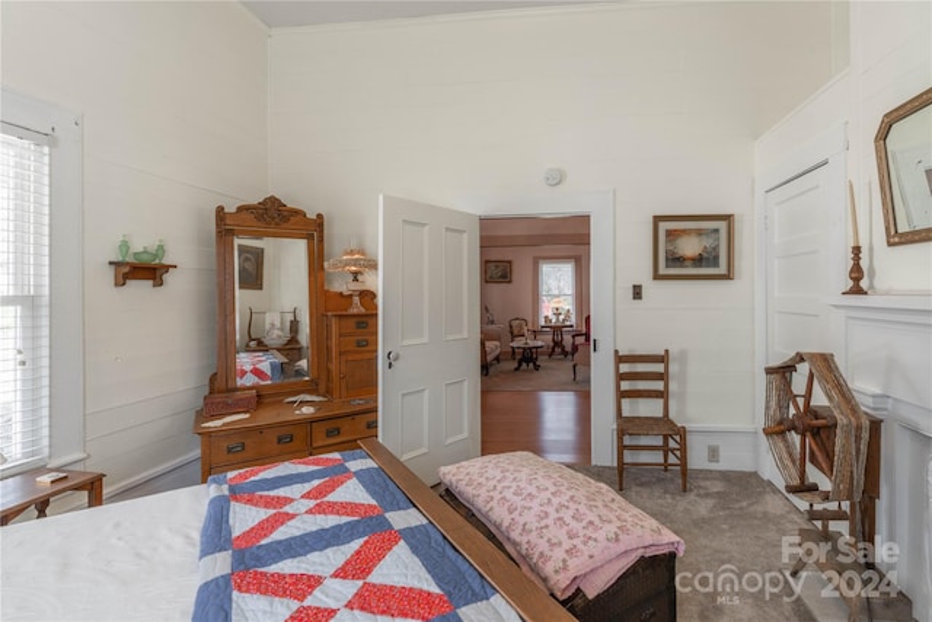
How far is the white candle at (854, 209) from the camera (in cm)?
205.7
